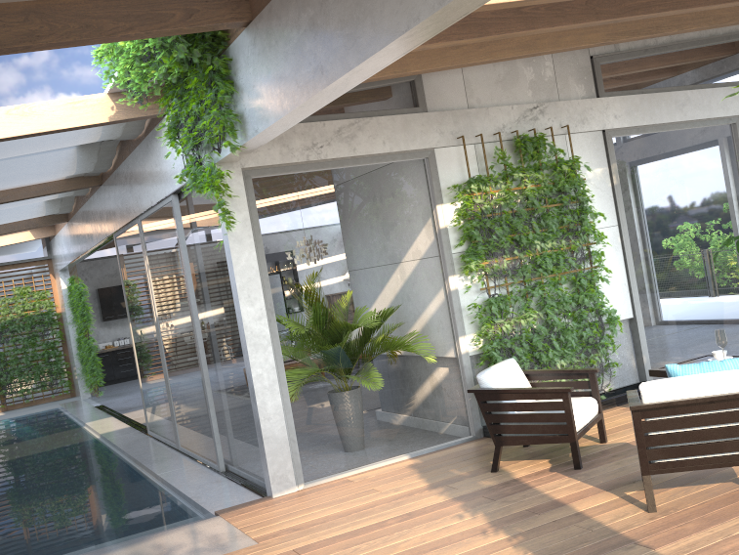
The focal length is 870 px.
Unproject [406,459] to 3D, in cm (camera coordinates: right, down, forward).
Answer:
(32, 157, 747)

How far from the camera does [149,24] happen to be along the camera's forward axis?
542 cm

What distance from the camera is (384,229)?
758cm

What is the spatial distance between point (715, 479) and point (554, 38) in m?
4.20

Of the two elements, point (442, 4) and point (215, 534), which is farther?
point (215, 534)

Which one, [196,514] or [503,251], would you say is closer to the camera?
[196,514]

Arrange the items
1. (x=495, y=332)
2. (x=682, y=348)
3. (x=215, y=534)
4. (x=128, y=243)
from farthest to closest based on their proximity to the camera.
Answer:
1. (x=128, y=243)
2. (x=682, y=348)
3. (x=495, y=332)
4. (x=215, y=534)

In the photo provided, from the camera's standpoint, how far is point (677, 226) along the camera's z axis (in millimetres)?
9027

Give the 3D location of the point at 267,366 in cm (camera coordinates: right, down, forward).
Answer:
(-82, 72, 700)

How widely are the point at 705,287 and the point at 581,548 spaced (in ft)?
17.3

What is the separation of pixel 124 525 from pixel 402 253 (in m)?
3.29

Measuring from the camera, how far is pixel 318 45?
15.7ft

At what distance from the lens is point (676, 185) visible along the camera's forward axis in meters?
9.06

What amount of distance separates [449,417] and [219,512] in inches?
86.2

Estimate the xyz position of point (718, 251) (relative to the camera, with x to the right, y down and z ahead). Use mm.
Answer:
(3767, -279, 9259)

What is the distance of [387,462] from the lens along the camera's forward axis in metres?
7.41

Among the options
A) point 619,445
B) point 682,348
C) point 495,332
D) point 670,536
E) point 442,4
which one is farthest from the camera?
point 682,348

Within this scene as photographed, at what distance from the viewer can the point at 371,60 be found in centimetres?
432

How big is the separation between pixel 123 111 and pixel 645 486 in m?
5.52

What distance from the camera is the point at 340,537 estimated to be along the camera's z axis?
560 centimetres

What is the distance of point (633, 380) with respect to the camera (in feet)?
28.6

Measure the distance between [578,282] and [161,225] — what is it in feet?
14.0

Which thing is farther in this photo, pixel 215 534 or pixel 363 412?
pixel 363 412
